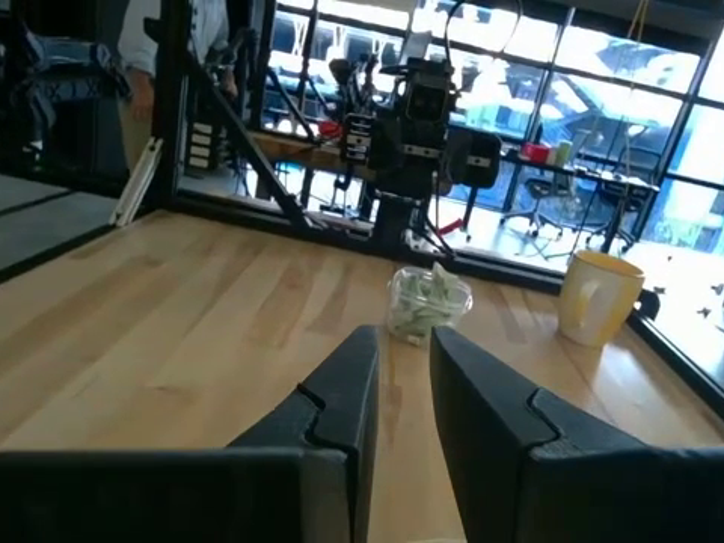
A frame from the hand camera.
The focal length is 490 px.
Q1. So how far away from us is the spot at pixel (5, 447) in this picture? Use metres. Tell me briefly.
A1. 0.29 meters or so.

Q2. How far is the spot at pixel (721, 74) from the spot at pixel (5, 447)? Use metres. Tell me briefly.
A2. Roughly 5.13 meters.

Q3. how far the spot at pixel (714, 317) from the spot at pixel (626, 36)
Use metres. Tell me briefly.
A3. It's about 2.37 meters.

Q4. What's the camera depth reading for the spot at pixel (223, 125)? Use metres. Tell me briefly.
A4. Depth: 0.73 meters.

Q5. Is the camera closer to the spot at pixel (714, 317) than to the spot at pixel (622, 144)? Return a boolean.
A5. true

Q6. Guess how far the spot at pixel (626, 36) is from the lens. Use metres. Tell me briefly.
A6. I'd estimate 4.02 meters.

